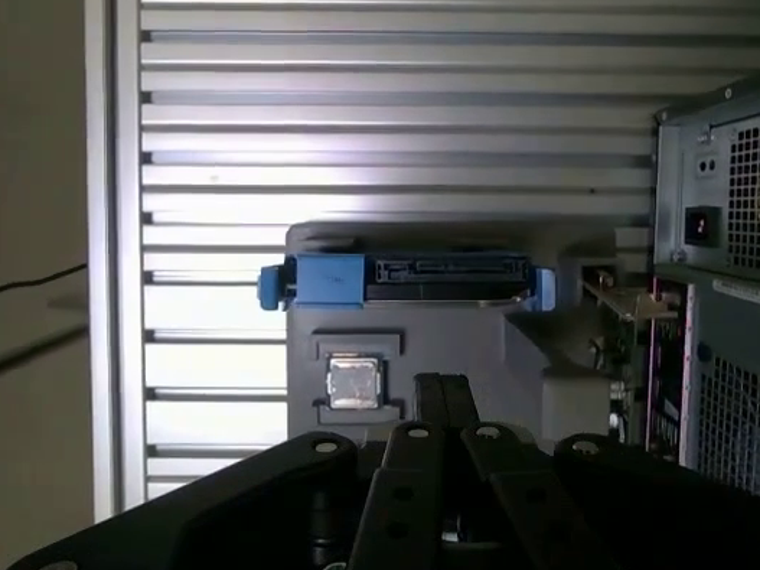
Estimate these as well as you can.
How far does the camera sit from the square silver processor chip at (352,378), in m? Somewhere near 0.364 m.
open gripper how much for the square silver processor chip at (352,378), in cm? 3.4 cm or so.
